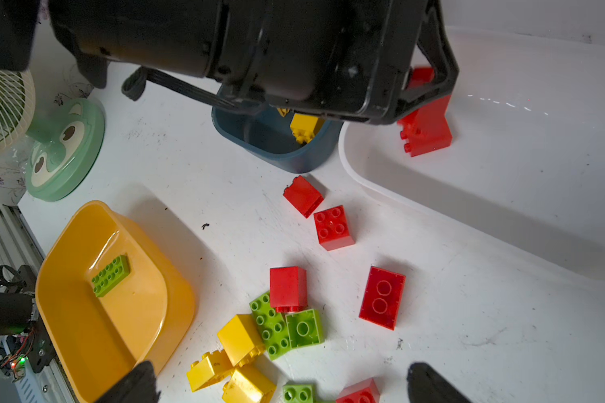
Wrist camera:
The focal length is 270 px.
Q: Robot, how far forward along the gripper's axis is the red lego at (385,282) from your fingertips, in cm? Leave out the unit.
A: 14.5
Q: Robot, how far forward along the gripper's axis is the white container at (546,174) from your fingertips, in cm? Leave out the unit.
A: 17.8
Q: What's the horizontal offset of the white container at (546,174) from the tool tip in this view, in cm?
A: 24.6 right
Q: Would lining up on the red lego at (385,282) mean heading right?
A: Yes
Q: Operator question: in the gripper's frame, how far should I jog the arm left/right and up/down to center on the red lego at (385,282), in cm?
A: 10.4 right and 7.5 down
